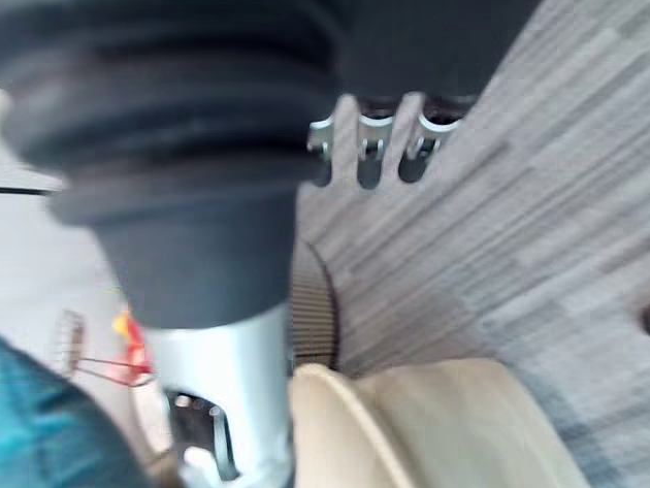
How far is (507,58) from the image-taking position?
2.153ft

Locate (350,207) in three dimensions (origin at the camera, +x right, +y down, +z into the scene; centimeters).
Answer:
(6.8, -9.5, 82.9)

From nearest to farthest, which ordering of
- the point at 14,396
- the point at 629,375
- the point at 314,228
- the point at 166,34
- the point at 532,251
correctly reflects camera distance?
the point at 166,34 < the point at 14,396 < the point at 629,375 < the point at 532,251 < the point at 314,228

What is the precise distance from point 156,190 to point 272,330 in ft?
0.113

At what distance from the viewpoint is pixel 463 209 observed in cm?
63.9

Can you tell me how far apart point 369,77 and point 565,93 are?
27.67 inches

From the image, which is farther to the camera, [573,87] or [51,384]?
[573,87]

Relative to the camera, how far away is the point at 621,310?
0.459m

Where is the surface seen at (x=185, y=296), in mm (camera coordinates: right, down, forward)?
(-25, 9, 54)

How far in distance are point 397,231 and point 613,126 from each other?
1.326 ft

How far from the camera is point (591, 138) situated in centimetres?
53.4

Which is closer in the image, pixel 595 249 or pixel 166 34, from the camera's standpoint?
pixel 166 34

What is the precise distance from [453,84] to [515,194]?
595mm

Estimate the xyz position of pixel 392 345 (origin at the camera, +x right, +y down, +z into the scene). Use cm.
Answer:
(14.7, 22.0, 66.5)

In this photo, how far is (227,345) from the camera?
2.28 inches

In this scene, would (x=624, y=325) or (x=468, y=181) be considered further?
(x=468, y=181)

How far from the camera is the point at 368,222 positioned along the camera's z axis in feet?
2.555

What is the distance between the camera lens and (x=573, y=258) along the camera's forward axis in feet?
1.677

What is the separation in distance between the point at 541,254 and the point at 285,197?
0.615 meters

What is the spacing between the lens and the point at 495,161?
2.044 feet

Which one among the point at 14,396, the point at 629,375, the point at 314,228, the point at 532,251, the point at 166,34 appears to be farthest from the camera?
the point at 314,228

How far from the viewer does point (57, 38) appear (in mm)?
35

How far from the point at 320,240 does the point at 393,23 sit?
815 mm
